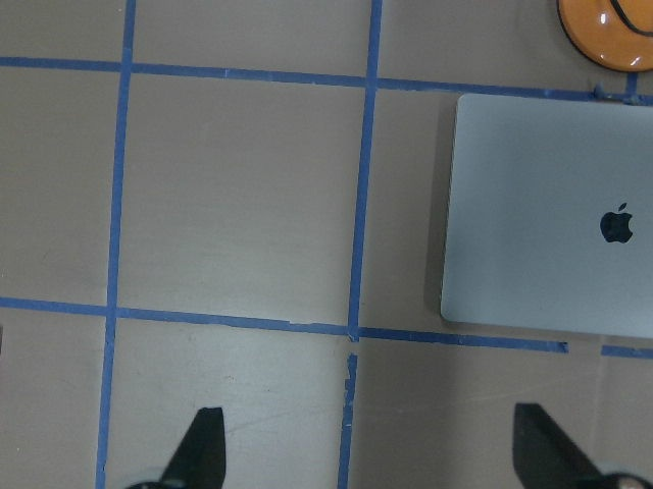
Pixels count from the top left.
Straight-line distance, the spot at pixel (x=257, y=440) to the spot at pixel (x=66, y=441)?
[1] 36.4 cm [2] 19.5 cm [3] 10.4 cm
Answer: 2
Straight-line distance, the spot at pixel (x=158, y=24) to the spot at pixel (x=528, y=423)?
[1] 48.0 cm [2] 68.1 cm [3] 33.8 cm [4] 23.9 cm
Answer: 1
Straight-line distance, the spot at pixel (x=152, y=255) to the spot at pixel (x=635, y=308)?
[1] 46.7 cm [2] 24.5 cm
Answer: 1
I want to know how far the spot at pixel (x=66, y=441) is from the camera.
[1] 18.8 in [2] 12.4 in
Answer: 1
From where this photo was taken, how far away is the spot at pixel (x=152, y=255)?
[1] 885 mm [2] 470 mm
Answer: 2
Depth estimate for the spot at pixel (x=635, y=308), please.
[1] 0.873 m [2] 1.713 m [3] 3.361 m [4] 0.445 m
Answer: 4
